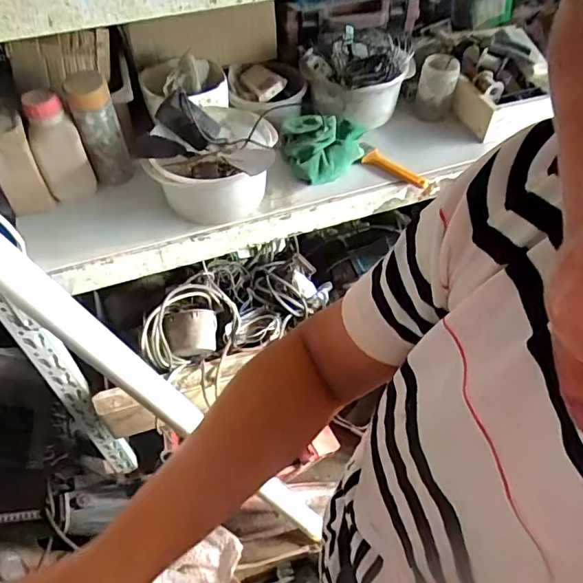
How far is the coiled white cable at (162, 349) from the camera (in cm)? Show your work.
Endpoints: (142, 355), (222, 292)
Real size ≈ 18.5 cm
Size in the image = sqrt((222 - 142)^2 + (355 - 292)^2) = 102 px
Focal length ≈ 500 px
Depth = focal length * real size / size in the image = 500 * 18.5 / 102 = 90.7 cm
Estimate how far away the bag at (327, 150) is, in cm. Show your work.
Endpoints: (281, 150), (363, 150)
Real size ≈ 13.7 cm
Size in the image = 363 - 281 = 82 px
Depth = focal length * real size / size in the image = 500 * 13.7 / 82 = 83.5 cm
